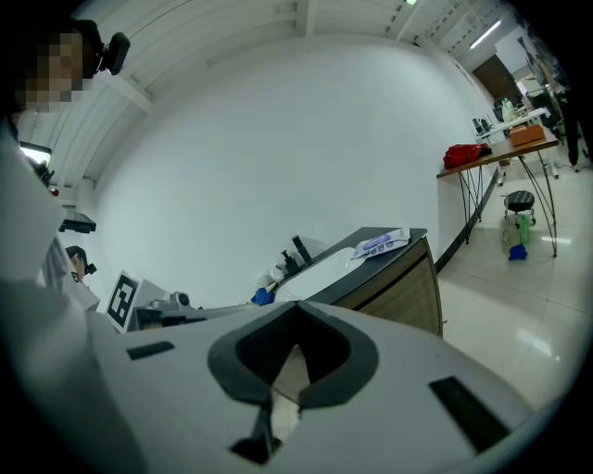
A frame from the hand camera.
Find the real distance, not the image one, between the spot at x=234, y=285 and the spot at x=372, y=196. (Unit: mm) A rough figure will do. Leave out the unit.
1070
Q: distance between the spot at x=237, y=302 and the spot at x=258, y=244, in mm? A rough figure will do. Leave out the unit.
420
Checking: how far is the spot at x=372, y=196 from my camera right now, in mm? A rough figure will do. Leave out the unit.
841
Which one is closer up, the spot at x=258, y=244 or the spot at x=404, y=239?
spot at x=404, y=239
Quick sanity check: the spot at x=344, y=131 more than 2000 mm out from the camera?
No
Find the distance between the spot at x=234, y=285 and the camera. (Unit: mm) A rough figure will do. Leave out the unit.
828
